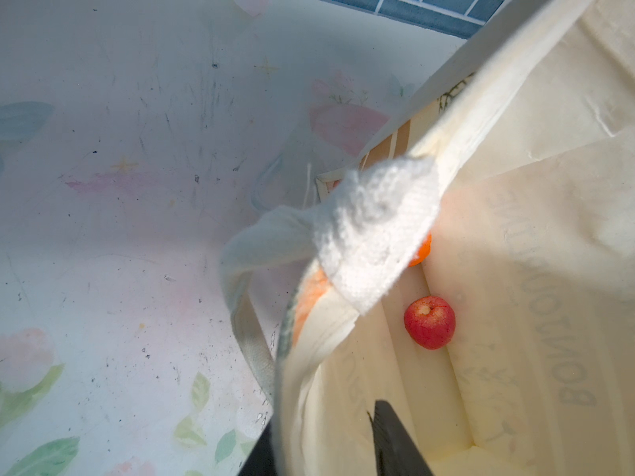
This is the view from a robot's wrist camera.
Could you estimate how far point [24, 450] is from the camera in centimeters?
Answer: It's 21.9 centimeters away.
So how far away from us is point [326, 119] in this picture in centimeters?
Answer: The depth is 35.5 centimeters.
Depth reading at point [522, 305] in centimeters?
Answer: That's 22.7 centimeters.
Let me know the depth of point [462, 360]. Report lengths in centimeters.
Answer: 27.8 centimeters.
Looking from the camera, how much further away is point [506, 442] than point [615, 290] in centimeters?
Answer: 6.4 centimeters farther.
